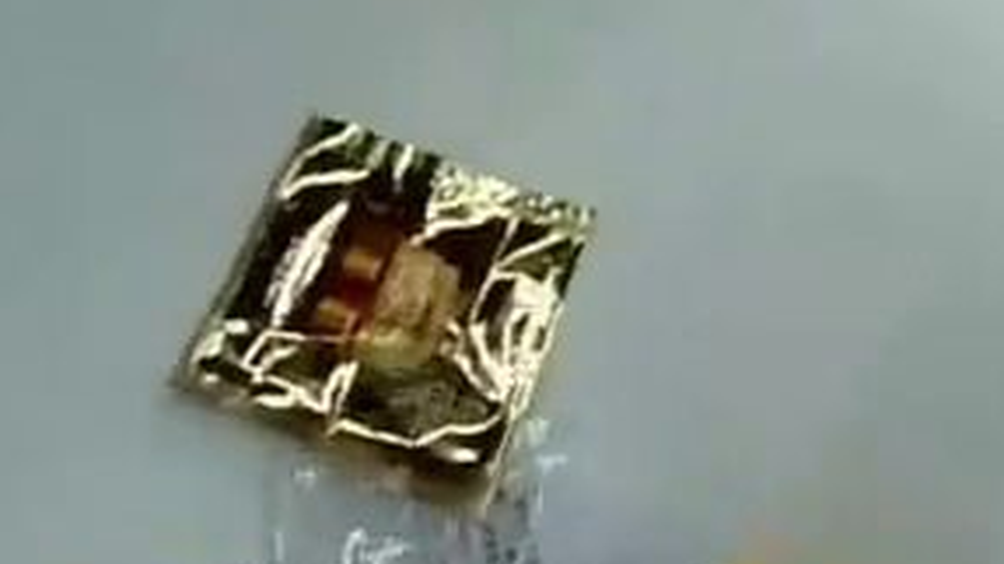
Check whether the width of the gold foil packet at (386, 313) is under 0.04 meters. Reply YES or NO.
NO

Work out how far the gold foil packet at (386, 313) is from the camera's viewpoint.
0.137 meters

